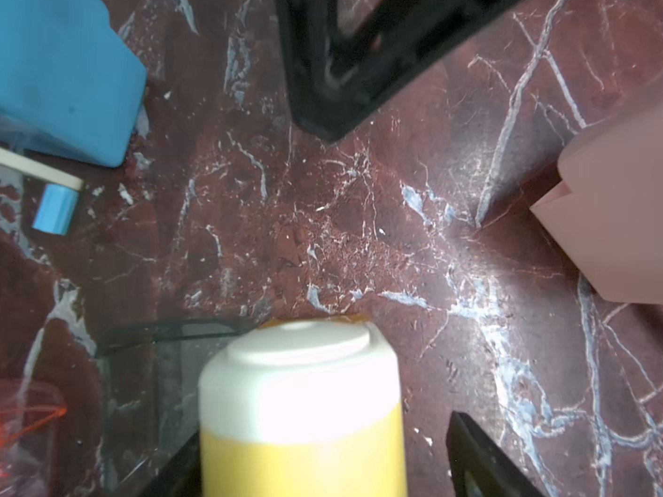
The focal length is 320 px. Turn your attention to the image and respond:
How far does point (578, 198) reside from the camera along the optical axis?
0.379 feet

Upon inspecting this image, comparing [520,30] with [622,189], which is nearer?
[622,189]

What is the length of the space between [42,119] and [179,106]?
0.06 metres

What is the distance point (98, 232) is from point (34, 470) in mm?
101

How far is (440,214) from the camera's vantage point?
0.15 m

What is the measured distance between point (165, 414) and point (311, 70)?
14.5 centimetres

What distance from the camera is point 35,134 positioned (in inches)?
4.72

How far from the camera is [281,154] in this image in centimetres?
15.6

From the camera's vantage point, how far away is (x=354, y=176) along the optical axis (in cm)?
15.4

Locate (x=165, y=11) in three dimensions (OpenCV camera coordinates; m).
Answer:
(-0.088, -0.118, 0.168)

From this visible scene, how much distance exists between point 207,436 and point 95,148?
0.13m

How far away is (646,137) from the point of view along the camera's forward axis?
0.08 meters

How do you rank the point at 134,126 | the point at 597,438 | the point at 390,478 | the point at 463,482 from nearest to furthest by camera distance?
the point at 390,478 < the point at 463,482 < the point at 597,438 < the point at 134,126

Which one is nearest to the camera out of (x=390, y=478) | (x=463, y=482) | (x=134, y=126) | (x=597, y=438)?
(x=390, y=478)

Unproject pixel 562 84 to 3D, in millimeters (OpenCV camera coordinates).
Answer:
(117, -78, 157)

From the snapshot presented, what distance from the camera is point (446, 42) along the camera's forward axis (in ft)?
0.22

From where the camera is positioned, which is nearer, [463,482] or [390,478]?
[390,478]

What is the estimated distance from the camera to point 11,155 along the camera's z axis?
0.12m

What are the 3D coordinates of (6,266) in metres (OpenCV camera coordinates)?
(-0.155, 0.008, 0.153)

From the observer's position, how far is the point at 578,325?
14.2cm

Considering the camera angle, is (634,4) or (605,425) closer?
(605,425)

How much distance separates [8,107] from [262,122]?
0.09m

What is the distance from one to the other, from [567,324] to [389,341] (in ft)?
0.27
